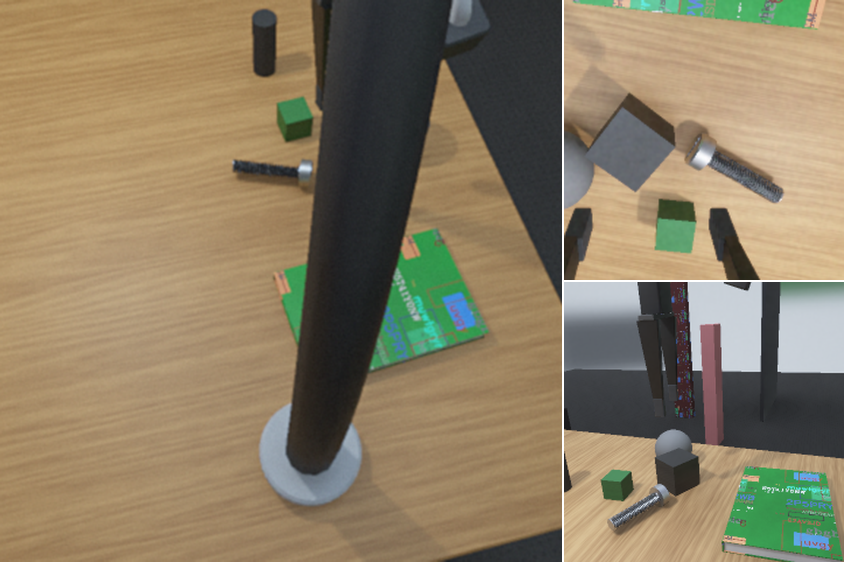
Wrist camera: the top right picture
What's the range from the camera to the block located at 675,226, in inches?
11.4
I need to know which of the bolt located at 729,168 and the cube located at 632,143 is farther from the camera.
bolt
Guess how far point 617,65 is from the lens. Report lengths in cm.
26.9
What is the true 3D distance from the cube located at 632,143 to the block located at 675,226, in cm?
9.0
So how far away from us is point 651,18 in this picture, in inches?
10.2
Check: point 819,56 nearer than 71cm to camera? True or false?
true
